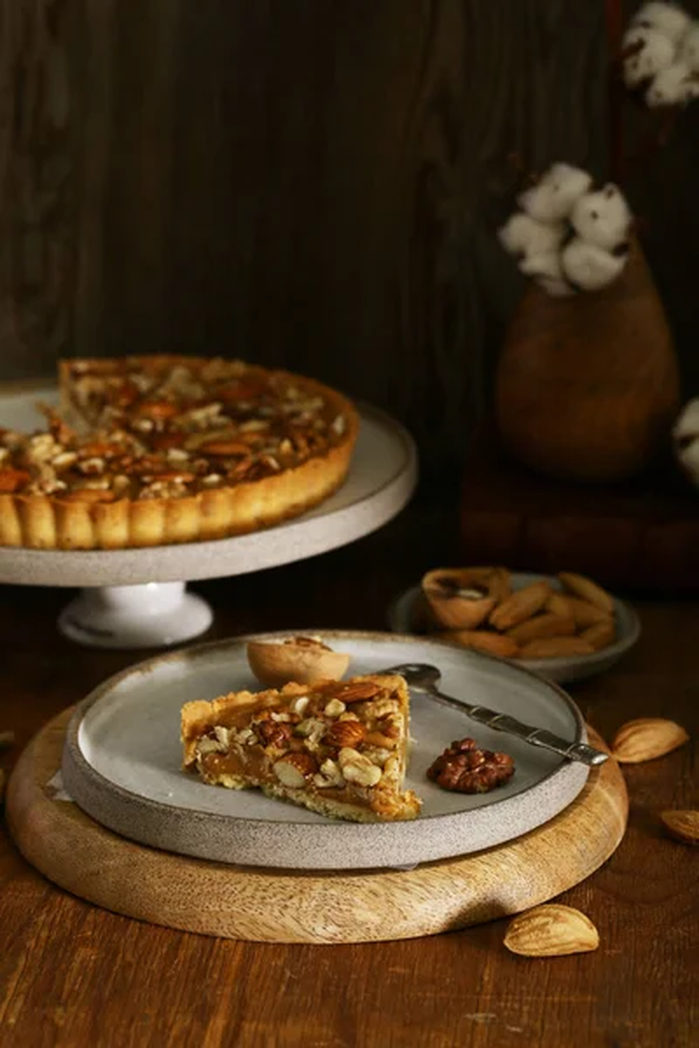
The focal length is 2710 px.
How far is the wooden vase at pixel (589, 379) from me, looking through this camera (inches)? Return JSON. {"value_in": 55.6}
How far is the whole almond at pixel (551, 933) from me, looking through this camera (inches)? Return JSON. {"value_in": 40.8}
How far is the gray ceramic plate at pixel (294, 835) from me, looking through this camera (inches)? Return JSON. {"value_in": 41.3}
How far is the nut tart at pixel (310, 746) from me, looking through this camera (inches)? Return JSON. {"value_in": 42.8}
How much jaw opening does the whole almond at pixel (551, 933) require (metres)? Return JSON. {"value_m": 0.019}
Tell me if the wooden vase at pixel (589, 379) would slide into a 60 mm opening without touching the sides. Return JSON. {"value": false}
